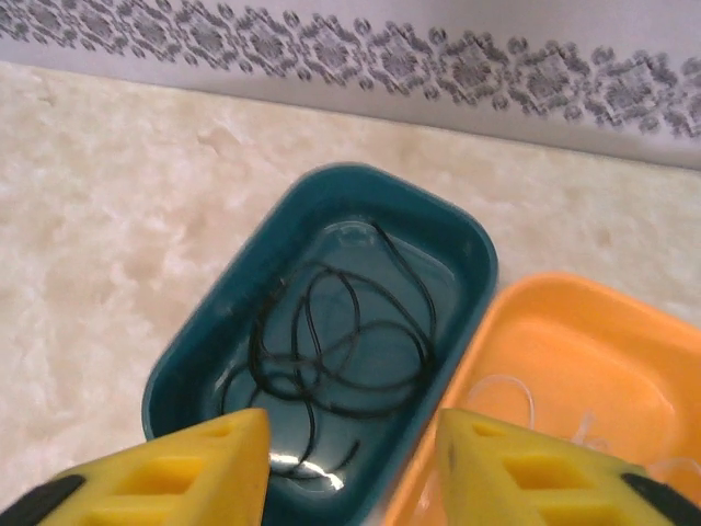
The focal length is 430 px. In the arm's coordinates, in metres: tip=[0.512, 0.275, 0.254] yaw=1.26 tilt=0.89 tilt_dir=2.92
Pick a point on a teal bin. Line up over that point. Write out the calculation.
Teal bin: at (383, 175)
Where the gripper would land: (385, 455)
Error right in the picture ≈ 0.007 m
Error up in the picture ≈ 0.189 m
Picture right, in the arm's axes = (cos(yaw), sin(yaw)) = (cos(1.26), sin(1.26)) = (0.306, 0.952)
Picture up, in the arm's axes = (-sin(yaw), cos(yaw)) = (-0.952, 0.306)
Move = error right * picture right + error up * picture up = 0.007 * (0.306, 0.952) + 0.189 * (-0.952, 0.306) = (-0.178, 0.064) m
Goal = tip + move = (0.512, 0.275) + (-0.178, 0.064) = (0.334, 0.339) m
Length of the move = sqrt((-0.178)^2 + 0.064^2) = 0.189 m
Lined up already (within 0.02 m)? 0.189 >= 0.02, so no
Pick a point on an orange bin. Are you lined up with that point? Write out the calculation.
Orange bin: at (592, 329)
Where the gripper would land: (385, 455)
Error right in the picture ≈ 0.151 m
Error up in the picture ≈ 0.082 m
Picture right, in the arm's axes = (cos(yaw), sin(yaw)) = (cos(1.26), sin(1.26)) = (0.306, 0.952)
Picture up, in the arm's axes = (-sin(yaw), cos(yaw)) = (-0.952, 0.306)
Move = error right * picture right + error up * picture up = 0.151 * (0.306, 0.952) + 0.082 * (-0.952, 0.306) = (-0.032, 0.169) m
Goal = tip + move = (0.512, 0.275) + (-0.032, 0.169) = (0.480, 0.444) m
Length of the move = sqrt((-0.032)^2 + 0.169^2) = 0.172 m
Lined up (within 0.02 m)? 0.172 >= 0.02, so no
